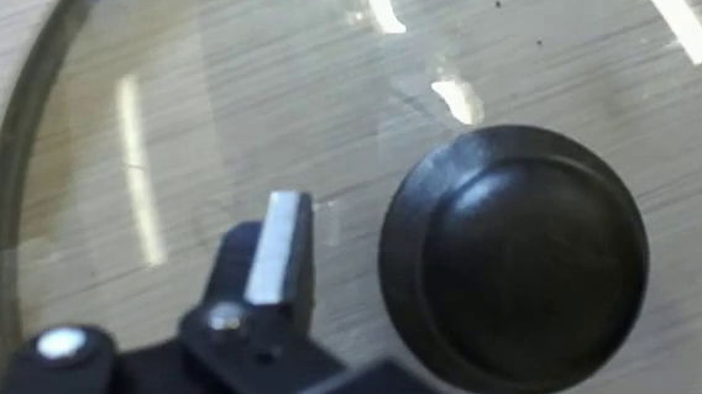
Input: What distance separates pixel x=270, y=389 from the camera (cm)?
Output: 10.3 centimetres
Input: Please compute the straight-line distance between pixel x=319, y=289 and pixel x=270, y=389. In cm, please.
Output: 13.1 centimetres
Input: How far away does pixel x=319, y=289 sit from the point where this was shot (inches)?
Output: 9.2 inches
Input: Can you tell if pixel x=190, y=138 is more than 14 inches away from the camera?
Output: No
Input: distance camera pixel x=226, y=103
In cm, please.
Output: 23.3 centimetres
